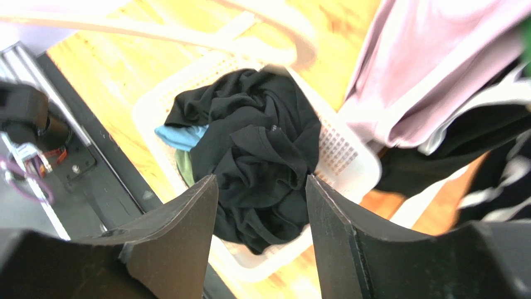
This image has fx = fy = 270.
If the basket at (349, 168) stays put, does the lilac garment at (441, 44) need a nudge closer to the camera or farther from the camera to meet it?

farther

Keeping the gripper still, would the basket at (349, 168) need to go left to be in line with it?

Yep.

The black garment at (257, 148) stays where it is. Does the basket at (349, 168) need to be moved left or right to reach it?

left

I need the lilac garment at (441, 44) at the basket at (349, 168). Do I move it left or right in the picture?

left

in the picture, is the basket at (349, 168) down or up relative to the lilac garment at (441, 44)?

down

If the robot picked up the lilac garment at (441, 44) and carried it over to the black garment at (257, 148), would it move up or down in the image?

down

